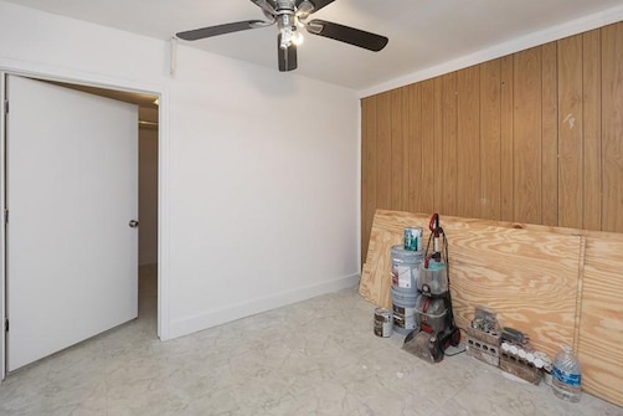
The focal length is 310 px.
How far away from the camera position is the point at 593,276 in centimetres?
195

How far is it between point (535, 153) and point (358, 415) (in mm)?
2301

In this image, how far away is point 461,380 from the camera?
208cm

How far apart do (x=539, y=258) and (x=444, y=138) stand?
1.38m

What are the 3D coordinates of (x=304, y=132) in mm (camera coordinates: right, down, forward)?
(-60, -882, 3472)

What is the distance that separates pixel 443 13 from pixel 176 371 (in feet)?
10.3

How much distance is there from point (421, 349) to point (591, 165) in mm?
1851

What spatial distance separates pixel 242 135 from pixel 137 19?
1187mm

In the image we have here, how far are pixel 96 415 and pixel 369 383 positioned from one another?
163 centimetres

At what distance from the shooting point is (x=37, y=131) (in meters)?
2.38

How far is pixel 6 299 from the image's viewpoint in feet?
7.75

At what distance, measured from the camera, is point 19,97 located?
2289 mm

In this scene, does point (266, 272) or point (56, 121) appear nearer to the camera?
point (56, 121)

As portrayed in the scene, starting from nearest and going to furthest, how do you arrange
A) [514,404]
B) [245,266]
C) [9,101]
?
[514,404], [9,101], [245,266]

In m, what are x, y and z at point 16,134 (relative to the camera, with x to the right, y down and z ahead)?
(-2.03, -0.52, 2.29)

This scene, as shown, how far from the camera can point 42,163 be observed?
242cm

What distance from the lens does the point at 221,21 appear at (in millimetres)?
2201

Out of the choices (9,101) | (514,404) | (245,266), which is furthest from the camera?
(245,266)

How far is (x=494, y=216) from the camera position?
8.57 ft

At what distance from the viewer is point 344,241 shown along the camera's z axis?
3.91 metres

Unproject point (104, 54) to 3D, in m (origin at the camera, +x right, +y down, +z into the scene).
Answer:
(-1.55, -1.18, 2.40)

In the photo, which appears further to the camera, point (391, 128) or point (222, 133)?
point (391, 128)

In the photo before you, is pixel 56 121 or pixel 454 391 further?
pixel 56 121
